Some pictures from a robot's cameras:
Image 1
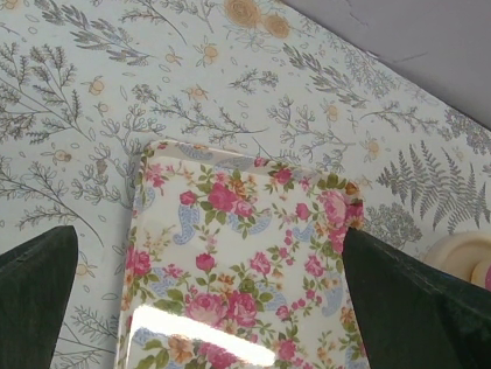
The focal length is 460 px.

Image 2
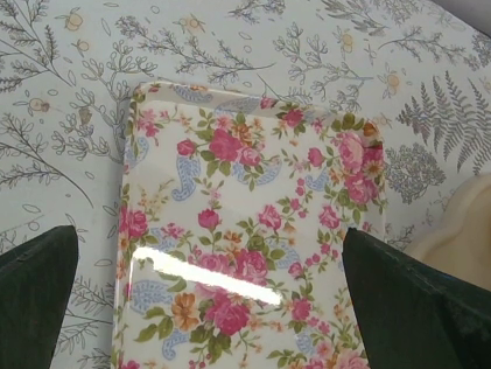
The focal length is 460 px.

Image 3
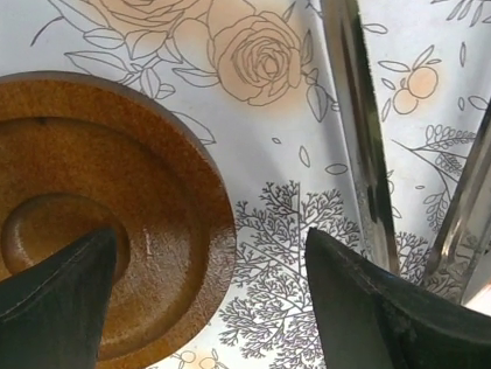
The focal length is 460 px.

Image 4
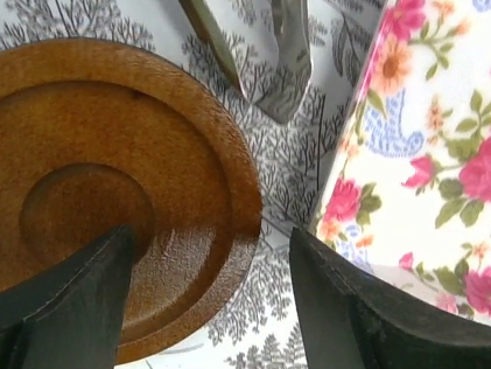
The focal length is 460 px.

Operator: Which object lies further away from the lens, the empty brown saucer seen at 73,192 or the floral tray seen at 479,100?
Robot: the floral tray
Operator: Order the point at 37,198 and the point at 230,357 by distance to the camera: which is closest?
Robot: the point at 37,198
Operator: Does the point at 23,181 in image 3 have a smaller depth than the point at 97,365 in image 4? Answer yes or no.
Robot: no
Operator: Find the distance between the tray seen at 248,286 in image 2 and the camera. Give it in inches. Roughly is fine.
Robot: 13 inches
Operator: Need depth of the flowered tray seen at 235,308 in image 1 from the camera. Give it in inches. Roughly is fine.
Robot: 15 inches
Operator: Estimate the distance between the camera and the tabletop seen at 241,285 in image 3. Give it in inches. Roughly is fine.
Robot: 7 inches
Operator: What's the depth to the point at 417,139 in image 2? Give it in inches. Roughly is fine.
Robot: 17 inches
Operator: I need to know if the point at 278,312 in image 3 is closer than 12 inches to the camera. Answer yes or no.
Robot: yes
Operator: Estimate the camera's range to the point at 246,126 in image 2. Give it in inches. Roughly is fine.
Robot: 14 inches
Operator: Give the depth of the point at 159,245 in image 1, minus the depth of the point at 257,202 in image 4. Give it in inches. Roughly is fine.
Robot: 8 inches
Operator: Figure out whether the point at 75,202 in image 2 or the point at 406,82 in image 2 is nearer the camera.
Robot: the point at 75,202 in image 2
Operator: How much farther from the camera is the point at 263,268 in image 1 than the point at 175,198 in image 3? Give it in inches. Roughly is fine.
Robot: 10 inches
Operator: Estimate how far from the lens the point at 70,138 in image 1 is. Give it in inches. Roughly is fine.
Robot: 14 inches
